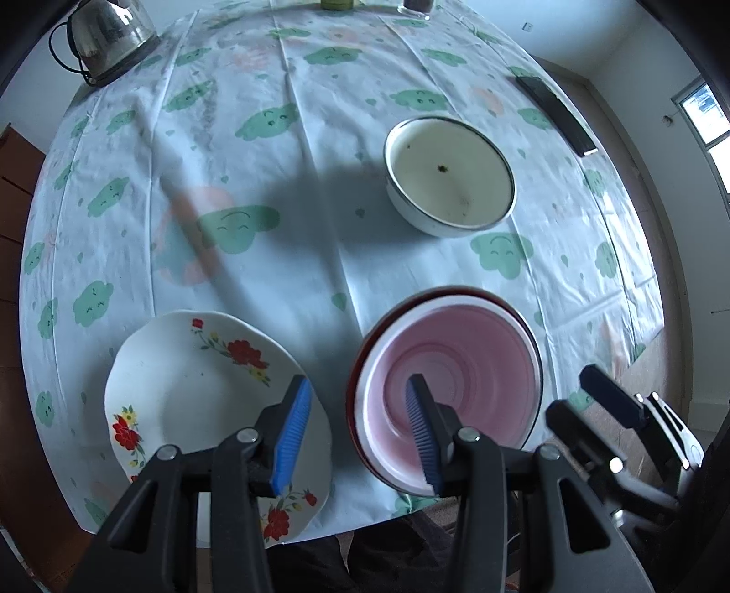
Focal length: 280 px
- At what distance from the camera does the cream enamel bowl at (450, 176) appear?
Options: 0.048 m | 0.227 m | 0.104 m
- 0.227 m
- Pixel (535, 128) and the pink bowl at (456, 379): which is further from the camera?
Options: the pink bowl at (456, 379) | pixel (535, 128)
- pixel (535, 128)
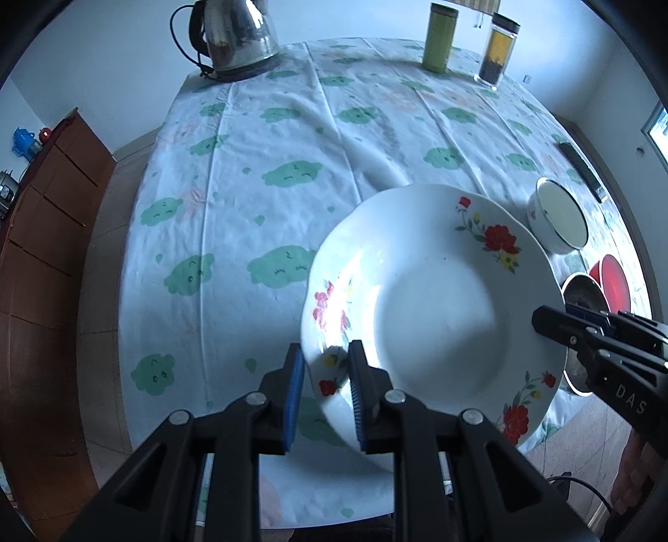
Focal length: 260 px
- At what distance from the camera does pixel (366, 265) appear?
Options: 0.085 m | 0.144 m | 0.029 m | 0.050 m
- 0.144 m
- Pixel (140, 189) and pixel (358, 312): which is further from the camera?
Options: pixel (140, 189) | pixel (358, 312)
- pixel (140, 189)
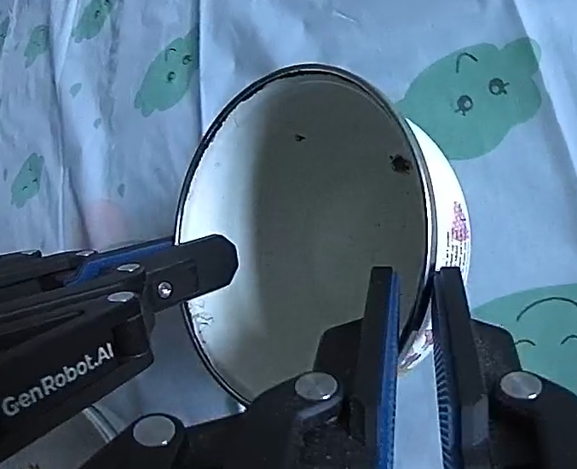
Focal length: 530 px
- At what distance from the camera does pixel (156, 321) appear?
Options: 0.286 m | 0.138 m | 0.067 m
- 0.286 m
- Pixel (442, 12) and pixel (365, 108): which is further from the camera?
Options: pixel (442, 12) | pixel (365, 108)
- pixel (442, 12)
